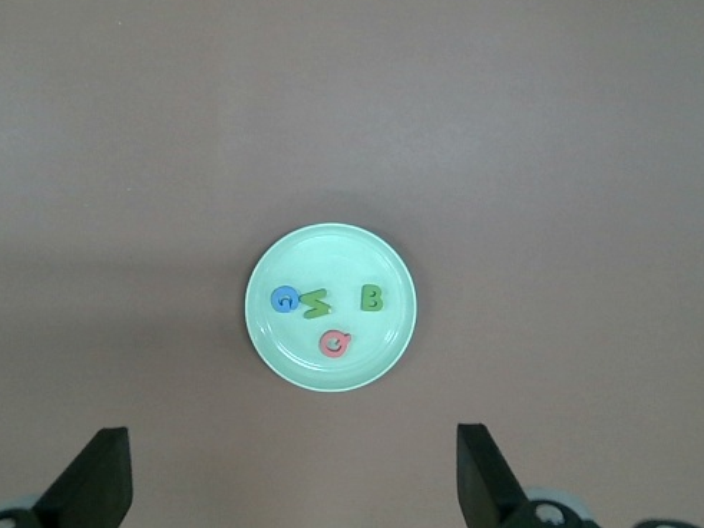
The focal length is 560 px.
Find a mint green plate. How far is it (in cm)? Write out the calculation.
Pixel: (331, 291)
Endpoints: (245, 307), (416, 307)
Size in pixels = 416 - 245 = 171 px
Actual size ~ 19.8 cm
Depth = focal length * actual size / size in pixels = 560 * 19.8 / 171 = 64.8 cm
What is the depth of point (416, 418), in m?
0.68
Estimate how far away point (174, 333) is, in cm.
66.8
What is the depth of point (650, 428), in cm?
68.1
